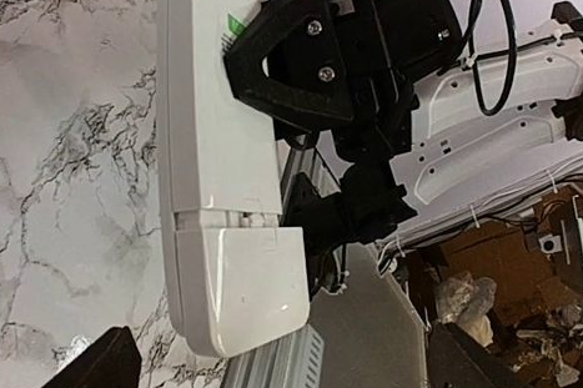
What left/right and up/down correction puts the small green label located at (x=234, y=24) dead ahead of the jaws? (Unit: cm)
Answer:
Left 1.7 cm / up 6.3 cm
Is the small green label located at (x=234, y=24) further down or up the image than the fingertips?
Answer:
Up
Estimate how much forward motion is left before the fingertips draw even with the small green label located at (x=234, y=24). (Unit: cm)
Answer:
8.3 cm
